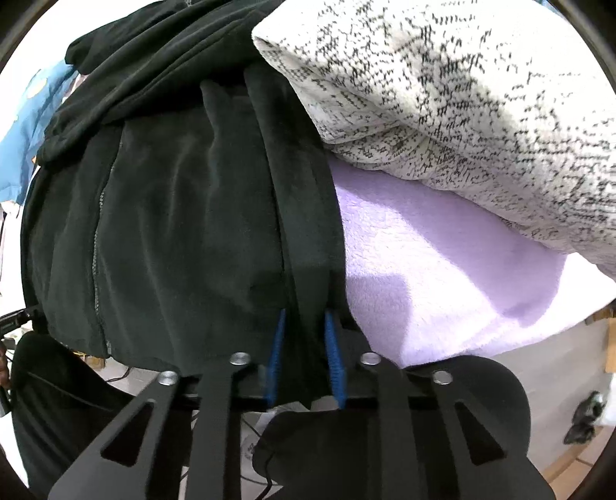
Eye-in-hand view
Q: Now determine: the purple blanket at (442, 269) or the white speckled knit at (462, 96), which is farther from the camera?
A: The purple blanket.
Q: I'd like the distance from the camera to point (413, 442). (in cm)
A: 4.0 cm.
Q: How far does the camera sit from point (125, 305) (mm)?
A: 148 mm.
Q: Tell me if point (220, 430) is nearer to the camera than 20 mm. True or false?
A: False.
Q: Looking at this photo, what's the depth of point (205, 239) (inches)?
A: 5.4 in.
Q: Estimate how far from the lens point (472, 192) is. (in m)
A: 0.120 m.
